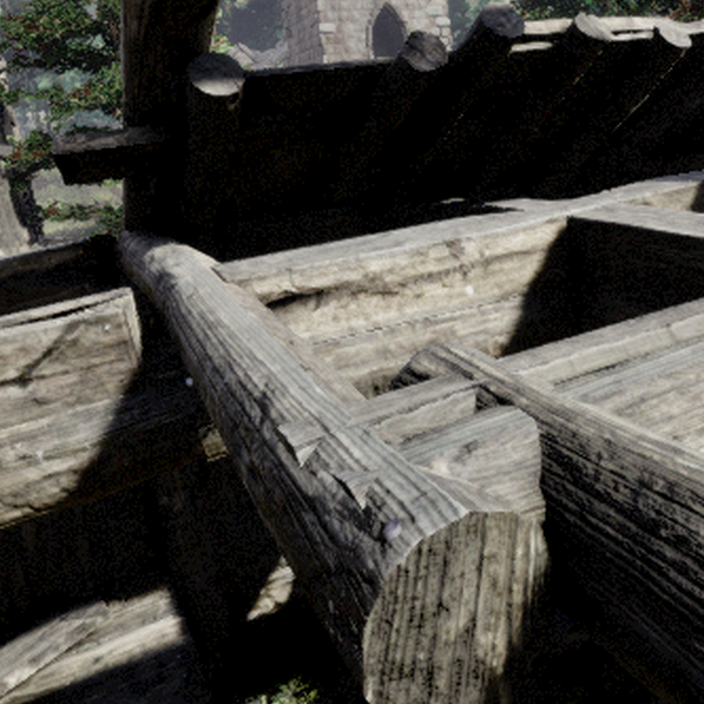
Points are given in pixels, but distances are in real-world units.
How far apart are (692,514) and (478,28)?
330cm

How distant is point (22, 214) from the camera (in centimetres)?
1604

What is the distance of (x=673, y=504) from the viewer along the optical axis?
1.17 metres

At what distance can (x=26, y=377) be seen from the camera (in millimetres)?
2946

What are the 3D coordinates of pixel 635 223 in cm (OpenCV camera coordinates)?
(145, -66, 333)

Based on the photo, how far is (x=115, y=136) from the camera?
12.2ft

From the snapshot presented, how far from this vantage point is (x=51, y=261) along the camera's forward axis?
5.10 m

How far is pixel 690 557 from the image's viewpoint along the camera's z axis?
1100mm

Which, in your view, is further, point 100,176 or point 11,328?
point 100,176

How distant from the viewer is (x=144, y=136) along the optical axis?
3780 millimetres

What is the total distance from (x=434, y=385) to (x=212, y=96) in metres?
2.17

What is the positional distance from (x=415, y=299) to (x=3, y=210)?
11.3 m

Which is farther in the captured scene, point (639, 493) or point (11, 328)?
point (11, 328)

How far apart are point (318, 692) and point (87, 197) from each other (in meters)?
37.6

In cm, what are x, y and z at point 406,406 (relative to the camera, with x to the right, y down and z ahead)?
(13, 12, 162)

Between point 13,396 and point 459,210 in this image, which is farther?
point 459,210

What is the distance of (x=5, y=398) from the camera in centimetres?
294

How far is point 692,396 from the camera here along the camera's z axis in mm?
1585

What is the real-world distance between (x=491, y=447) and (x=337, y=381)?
639mm

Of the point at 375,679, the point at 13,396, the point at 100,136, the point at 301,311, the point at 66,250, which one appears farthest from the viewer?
the point at 66,250

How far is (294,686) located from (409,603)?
5.82 m

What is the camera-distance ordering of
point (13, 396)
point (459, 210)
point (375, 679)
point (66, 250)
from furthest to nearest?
point (66, 250), point (459, 210), point (13, 396), point (375, 679)

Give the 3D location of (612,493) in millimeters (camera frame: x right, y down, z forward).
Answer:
(473, 247, 1262)
